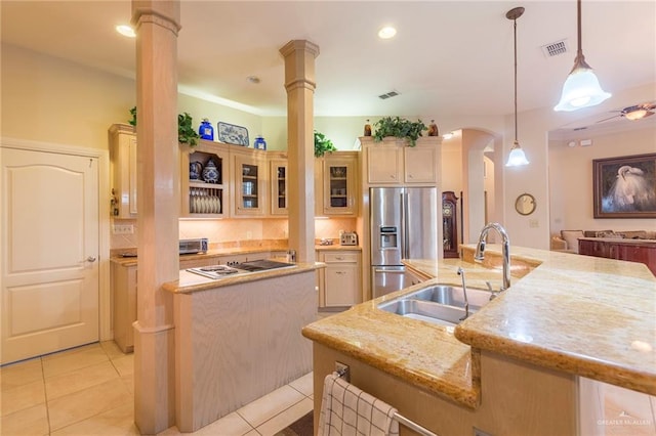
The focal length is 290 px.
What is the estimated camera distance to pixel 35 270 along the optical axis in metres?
2.90

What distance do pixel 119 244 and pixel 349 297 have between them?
9.86 ft

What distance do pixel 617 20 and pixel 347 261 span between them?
3.72 meters

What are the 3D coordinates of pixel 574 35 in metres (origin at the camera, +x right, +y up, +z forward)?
(2.35, 1.75, 2.73)

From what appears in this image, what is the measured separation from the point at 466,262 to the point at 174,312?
2452 mm

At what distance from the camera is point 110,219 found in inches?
131

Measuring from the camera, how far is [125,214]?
3.16m

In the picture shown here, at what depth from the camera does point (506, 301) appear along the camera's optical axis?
0.95 meters

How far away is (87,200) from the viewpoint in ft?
10.5

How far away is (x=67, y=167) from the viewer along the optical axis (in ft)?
10.1

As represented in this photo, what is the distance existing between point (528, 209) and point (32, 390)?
6.36 meters

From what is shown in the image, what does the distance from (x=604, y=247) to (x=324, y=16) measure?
5.92 meters

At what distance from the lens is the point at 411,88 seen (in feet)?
12.6

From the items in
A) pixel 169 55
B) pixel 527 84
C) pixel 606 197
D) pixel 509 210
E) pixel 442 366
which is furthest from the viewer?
pixel 606 197

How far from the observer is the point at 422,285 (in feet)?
6.11

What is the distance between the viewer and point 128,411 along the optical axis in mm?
2043

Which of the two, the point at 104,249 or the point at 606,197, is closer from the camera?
the point at 104,249

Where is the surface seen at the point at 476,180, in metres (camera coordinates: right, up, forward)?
(2.94, 0.74, 5.69)

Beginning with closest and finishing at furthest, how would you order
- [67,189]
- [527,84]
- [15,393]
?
[15,393] < [67,189] < [527,84]

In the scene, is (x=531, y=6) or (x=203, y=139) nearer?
(x=531, y=6)

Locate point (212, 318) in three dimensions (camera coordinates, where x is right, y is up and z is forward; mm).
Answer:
(-769, -674, 1913)

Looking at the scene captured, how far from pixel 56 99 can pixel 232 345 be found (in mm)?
3243

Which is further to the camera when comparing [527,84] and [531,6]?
[527,84]
